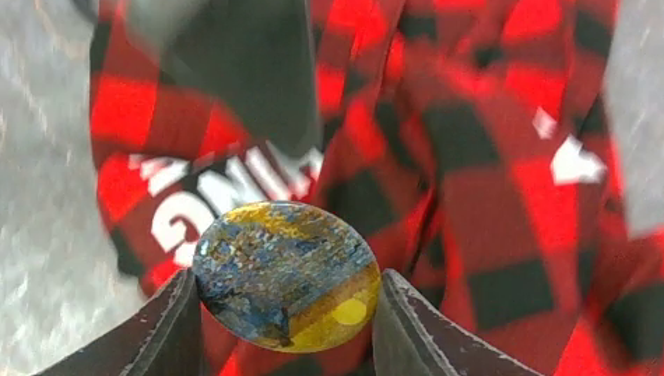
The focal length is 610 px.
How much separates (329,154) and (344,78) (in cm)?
9.0

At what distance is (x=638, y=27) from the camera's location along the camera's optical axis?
0.468 meters

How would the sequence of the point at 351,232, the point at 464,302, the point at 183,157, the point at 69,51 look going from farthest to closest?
the point at 69,51
the point at 183,157
the point at 464,302
the point at 351,232

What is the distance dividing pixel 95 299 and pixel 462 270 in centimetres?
22.5

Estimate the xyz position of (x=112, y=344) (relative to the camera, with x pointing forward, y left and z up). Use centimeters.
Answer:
(9.3, 3.5, -2.5)

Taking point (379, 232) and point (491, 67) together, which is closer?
point (379, 232)

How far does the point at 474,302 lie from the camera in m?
0.225

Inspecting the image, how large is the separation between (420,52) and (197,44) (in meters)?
0.280

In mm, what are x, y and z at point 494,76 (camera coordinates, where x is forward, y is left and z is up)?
(381, -99, 68)

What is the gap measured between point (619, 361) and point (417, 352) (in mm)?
182

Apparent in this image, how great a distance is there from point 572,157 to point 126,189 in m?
0.222

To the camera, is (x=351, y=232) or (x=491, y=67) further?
(x=491, y=67)

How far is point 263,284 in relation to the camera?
0.430 feet

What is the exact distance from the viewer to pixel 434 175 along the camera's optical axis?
25.1cm

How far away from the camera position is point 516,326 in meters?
0.227

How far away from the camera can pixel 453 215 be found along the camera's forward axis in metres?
0.234

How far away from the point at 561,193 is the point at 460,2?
25.5 centimetres

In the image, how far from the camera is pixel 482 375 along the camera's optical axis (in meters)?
0.083

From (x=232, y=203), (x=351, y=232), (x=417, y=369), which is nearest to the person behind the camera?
(x=417, y=369)

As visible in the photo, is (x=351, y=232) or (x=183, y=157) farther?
(x=183, y=157)

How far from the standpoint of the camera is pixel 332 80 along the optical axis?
0.409 meters

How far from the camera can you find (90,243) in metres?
0.363

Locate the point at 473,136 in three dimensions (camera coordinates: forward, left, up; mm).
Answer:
(254, -58, 21)
